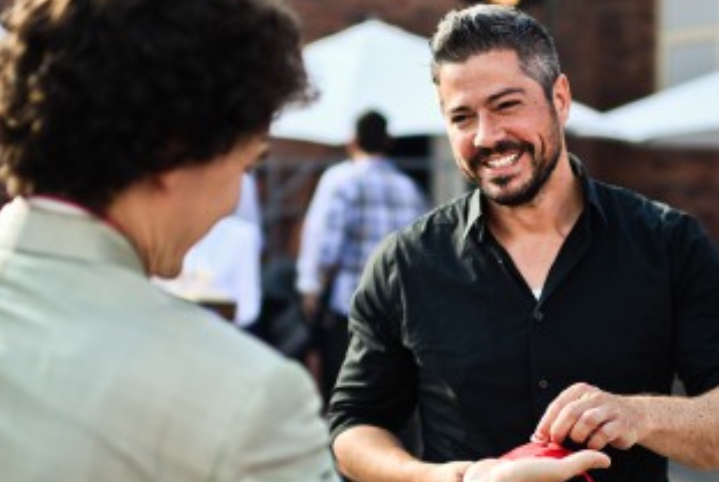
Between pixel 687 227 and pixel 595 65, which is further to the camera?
pixel 595 65

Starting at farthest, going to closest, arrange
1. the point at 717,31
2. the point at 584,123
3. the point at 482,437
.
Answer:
the point at 717,31, the point at 584,123, the point at 482,437

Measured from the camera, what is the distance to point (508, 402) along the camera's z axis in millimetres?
2570

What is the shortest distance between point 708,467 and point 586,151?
14.9 metres

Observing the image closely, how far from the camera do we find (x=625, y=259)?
2617 millimetres

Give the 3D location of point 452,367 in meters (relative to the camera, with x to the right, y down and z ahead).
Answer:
(0.18, 0.25, 2.61)

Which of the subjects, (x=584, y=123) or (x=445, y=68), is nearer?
(x=445, y=68)

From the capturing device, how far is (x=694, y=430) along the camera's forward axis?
234 cm

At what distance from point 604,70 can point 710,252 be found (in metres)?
14.8

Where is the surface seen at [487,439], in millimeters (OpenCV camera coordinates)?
(248, 385, 2580)

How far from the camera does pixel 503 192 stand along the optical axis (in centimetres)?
266

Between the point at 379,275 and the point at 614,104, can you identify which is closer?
the point at 379,275

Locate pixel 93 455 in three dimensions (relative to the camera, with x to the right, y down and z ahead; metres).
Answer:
(-0.29, 0.23, 1.48)

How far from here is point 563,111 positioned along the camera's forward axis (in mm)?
2786

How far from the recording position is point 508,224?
274cm

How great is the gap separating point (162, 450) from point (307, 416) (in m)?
0.17

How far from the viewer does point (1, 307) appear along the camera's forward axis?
1.57m

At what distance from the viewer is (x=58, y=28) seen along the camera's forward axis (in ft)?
5.20

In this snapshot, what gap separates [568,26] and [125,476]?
15.9 m

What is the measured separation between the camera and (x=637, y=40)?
16.6 meters

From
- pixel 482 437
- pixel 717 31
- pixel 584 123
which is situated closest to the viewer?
pixel 482 437

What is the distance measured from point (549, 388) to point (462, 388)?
0.18 m

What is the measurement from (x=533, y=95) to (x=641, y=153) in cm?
1453
